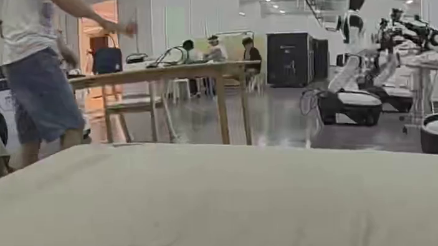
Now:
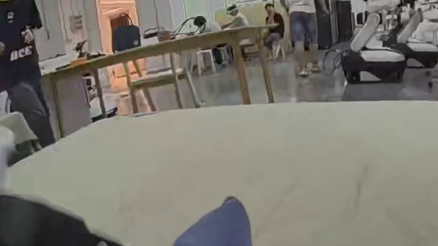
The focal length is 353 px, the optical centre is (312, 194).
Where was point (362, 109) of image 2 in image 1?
[356, 159]
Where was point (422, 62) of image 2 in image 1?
[397, 107]
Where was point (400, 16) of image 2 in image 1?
[377, 60]
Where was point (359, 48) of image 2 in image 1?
[336, 89]
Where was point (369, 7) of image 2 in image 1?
[350, 50]
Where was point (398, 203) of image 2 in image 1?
out of view
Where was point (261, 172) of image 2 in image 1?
[260, 225]
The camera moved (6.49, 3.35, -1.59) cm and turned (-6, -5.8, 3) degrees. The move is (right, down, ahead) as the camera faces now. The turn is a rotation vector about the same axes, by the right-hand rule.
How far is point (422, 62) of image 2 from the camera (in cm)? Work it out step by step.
Match in image 1: (397, 107)
Lens distortion: too large to triangulate
Depth by eye ≈ 445.7 cm
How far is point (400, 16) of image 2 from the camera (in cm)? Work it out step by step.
Match in image 1: (377, 60)
Lens distortion: too large to triangulate
Depth by eye ≈ 453.8 cm
